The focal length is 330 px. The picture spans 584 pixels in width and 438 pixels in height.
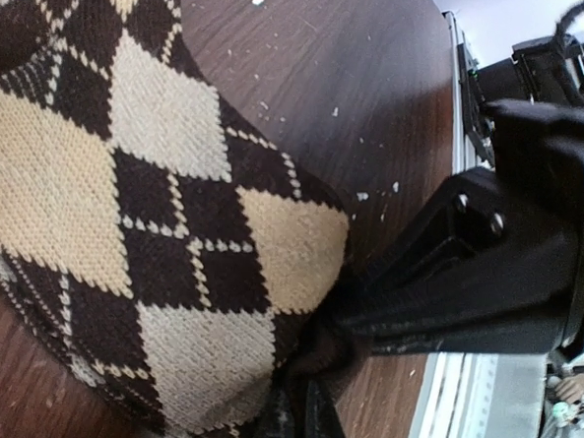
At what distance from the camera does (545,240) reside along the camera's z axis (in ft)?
0.232

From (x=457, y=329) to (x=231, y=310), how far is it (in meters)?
0.068

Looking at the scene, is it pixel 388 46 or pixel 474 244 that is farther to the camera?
pixel 388 46

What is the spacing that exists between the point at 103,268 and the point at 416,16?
1.217 ft

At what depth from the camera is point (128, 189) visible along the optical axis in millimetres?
76

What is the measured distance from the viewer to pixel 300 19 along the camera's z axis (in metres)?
0.152

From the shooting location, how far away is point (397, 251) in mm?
115

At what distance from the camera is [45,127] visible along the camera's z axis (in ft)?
0.205

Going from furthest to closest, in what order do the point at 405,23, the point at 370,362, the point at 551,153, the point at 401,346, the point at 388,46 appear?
the point at 405,23 → the point at 388,46 → the point at 370,362 → the point at 401,346 → the point at 551,153

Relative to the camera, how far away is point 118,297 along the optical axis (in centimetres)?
6.9

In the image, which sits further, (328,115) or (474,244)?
(328,115)

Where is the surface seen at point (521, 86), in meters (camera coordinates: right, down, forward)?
(0.250, -0.148, 0.284)

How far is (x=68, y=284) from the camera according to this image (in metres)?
0.062

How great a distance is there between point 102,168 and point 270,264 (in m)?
0.055

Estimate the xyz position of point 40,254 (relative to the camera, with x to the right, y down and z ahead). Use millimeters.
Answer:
(-56, 7, 59)

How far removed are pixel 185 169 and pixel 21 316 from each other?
0.190ft

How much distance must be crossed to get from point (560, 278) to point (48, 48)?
0.508 ft

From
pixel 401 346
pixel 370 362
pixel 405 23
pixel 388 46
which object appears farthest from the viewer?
pixel 405 23

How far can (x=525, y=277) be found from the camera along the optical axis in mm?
75

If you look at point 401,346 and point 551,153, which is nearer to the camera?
point 551,153

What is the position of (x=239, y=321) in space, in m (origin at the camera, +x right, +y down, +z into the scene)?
(-0.014, 0.028, 0.087)

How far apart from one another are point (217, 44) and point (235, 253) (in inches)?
3.16

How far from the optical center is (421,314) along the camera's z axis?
0.088 m
